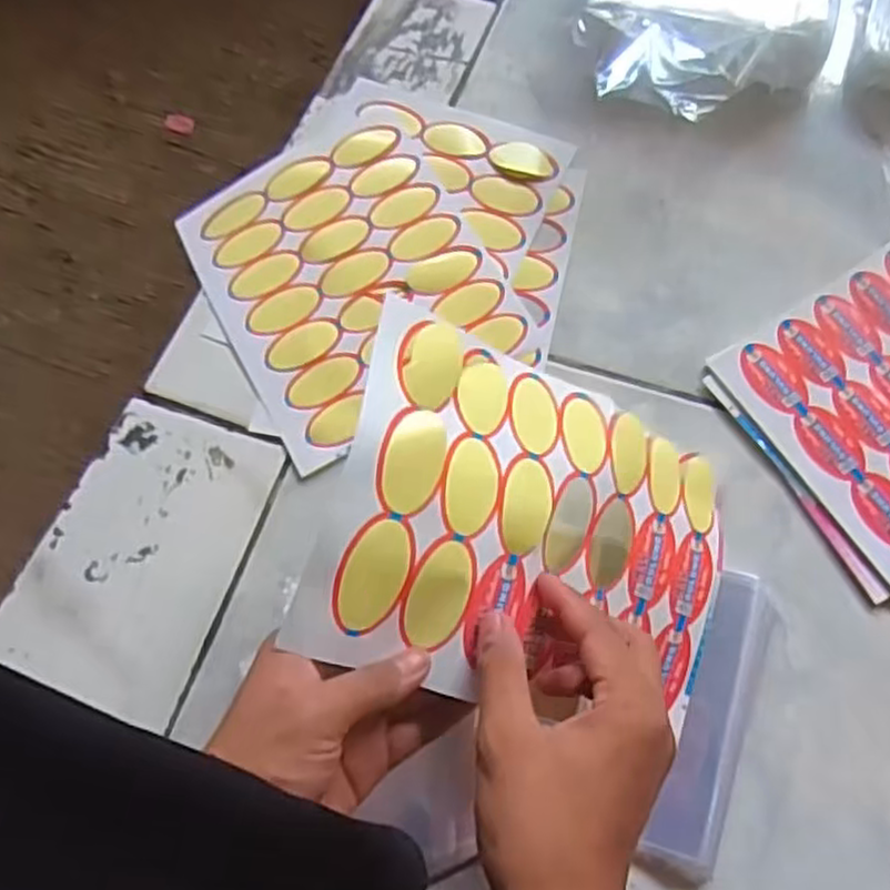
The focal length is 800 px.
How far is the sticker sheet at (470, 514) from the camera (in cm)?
39.9
